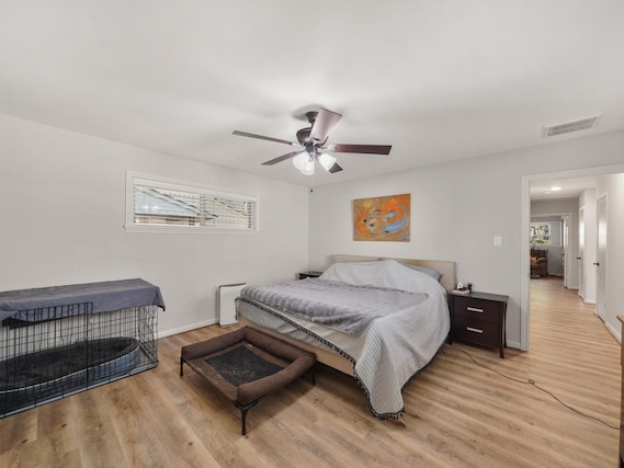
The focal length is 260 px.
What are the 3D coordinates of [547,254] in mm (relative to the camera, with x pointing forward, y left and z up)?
(9537, -8266, -739)

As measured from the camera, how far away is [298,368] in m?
2.22

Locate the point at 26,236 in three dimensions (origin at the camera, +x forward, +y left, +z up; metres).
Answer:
(2.48, 2.79, -0.02)

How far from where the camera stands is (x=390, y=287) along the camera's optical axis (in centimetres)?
352

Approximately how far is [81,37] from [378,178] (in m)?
3.88

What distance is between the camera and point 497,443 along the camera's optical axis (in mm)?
1761

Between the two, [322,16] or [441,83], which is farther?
[441,83]

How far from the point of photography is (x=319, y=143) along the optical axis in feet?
7.81

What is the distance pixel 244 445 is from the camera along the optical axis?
1.70 metres

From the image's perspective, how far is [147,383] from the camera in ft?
7.76

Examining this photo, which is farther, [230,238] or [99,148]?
[230,238]

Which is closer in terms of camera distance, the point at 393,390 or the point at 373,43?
the point at 373,43

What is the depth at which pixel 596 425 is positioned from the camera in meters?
1.92

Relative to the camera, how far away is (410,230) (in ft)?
13.4

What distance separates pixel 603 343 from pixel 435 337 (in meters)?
2.40

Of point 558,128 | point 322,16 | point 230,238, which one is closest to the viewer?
point 322,16

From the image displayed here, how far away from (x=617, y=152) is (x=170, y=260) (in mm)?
5133

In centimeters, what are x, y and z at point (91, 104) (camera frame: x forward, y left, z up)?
(217, 187, 109)

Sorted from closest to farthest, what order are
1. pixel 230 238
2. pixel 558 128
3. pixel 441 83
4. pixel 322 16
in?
pixel 322 16
pixel 441 83
pixel 558 128
pixel 230 238

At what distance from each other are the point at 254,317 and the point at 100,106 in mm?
2543

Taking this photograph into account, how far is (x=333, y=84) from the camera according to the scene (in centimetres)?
190

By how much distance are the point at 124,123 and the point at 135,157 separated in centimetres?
73

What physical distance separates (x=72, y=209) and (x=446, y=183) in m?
4.59
